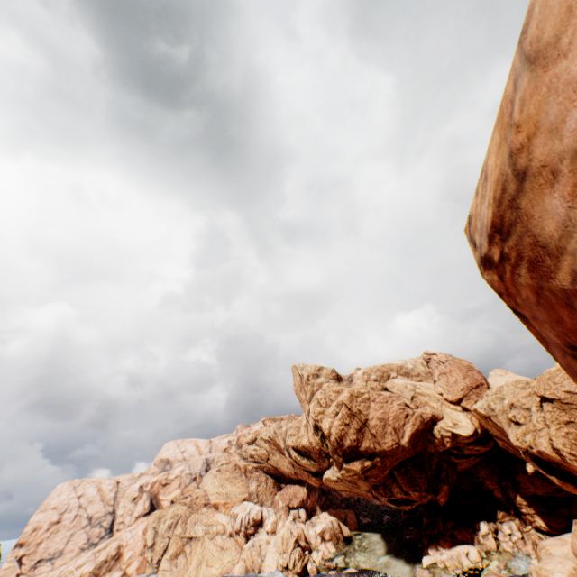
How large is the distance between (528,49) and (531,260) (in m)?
1.86

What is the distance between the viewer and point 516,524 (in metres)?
56.7

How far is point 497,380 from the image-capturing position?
250 ft

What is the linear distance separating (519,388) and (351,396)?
28747mm

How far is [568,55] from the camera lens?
2086 mm

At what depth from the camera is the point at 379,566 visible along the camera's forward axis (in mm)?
61875

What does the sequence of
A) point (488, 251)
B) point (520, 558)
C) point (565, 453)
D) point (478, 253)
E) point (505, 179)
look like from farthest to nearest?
point (520, 558)
point (565, 453)
point (478, 253)
point (488, 251)
point (505, 179)

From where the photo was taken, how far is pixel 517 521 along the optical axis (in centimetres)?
5809

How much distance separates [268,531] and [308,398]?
38948mm

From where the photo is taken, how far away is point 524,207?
2.88 metres

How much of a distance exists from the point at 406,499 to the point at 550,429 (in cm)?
3834

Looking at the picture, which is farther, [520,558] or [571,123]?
[520,558]

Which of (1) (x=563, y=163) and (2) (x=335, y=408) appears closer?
(1) (x=563, y=163)

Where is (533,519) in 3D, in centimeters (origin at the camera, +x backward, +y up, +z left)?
(-5712, -4579, -4847)

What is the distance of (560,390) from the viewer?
3588 centimetres

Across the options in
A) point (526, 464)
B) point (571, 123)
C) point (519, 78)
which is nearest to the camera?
point (571, 123)

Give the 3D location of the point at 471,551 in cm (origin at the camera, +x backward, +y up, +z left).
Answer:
(-5469, -4982, -3461)

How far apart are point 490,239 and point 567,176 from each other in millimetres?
1431

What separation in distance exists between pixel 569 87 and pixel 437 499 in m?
80.1

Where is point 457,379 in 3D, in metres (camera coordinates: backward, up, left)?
(-65.50, -20.57, -38.38)

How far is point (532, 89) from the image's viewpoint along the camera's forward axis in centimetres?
250

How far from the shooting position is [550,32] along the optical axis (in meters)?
2.21
